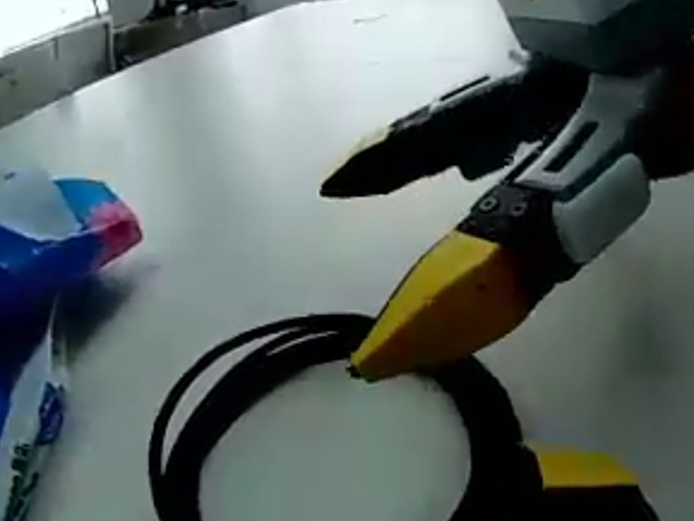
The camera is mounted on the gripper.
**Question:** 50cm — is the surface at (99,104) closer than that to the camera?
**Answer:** No.

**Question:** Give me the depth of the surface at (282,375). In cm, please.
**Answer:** Roughly 21.6cm.

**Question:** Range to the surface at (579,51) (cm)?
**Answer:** Roughly 14.9cm.

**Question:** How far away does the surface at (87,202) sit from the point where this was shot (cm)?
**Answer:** Roughly 26.3cm.

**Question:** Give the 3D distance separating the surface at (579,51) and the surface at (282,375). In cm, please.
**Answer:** Roughly 17.3cm.

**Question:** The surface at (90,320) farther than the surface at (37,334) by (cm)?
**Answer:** Roughly 4.2cm.

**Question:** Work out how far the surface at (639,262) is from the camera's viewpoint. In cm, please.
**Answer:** Roughly 24.1cm.

